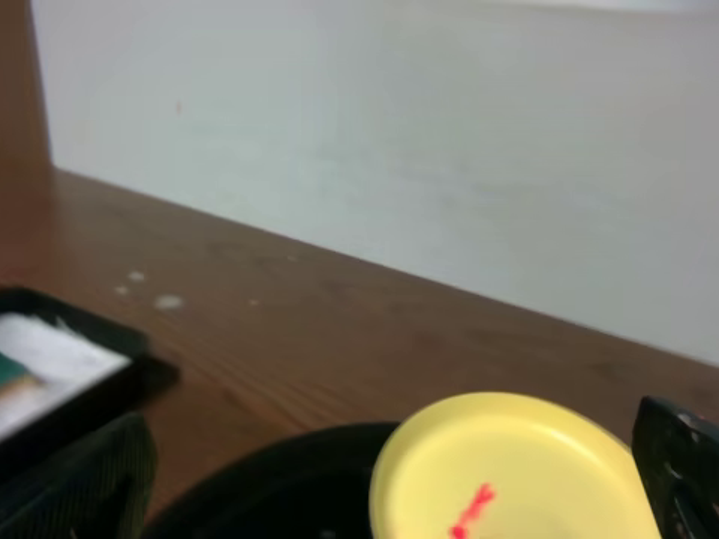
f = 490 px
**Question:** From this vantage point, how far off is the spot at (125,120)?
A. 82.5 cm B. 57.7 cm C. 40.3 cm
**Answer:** A.

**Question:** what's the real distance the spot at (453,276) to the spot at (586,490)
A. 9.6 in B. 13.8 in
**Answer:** B.

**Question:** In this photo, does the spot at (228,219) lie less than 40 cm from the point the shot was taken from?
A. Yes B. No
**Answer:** B.

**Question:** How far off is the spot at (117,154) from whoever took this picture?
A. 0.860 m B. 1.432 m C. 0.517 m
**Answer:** A.

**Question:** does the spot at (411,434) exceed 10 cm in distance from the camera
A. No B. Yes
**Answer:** B.

